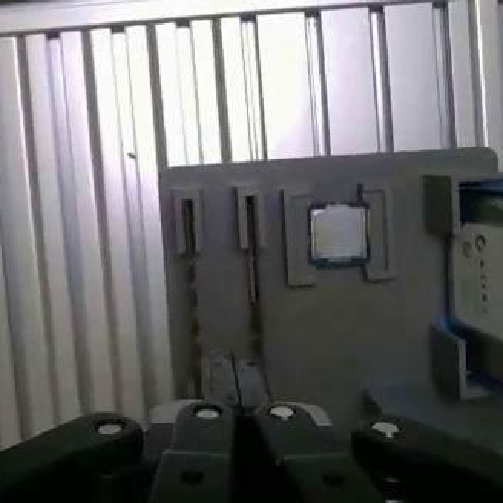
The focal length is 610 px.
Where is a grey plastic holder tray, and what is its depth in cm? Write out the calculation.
Location: (344, 327)
Edge pixels: (169, 301), (444, 284)
Size in pixels = √((444 - 169)² + (301 - 284)²) = 276 px
Actual size ≈ 16.9 cm
Distance from the camera = focal length × actual size / size in pixels = 610 × 16.9 / 276 = 37.4 cm
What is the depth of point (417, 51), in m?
0.370
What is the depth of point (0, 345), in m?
0.378
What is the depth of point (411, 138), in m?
0.372
